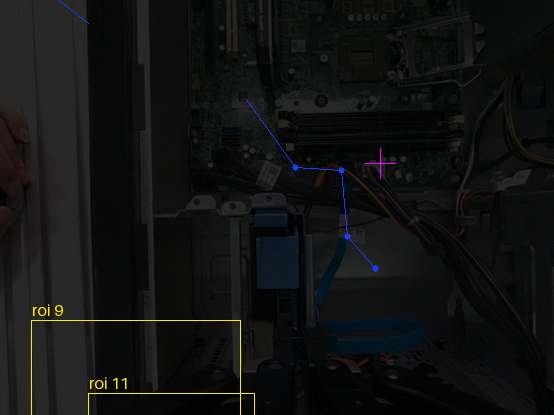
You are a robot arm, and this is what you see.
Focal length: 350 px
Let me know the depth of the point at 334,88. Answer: 31.2 cm
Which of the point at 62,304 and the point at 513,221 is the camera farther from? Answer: the point at 62,304
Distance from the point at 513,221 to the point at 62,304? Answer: 40.2 cm
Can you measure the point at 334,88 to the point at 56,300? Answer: 33.9 cm
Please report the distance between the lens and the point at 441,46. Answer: 30.8 cm
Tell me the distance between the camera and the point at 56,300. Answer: 33.9 cm
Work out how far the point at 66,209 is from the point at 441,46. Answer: 38.9 cm
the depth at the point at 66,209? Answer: 34.0 cm
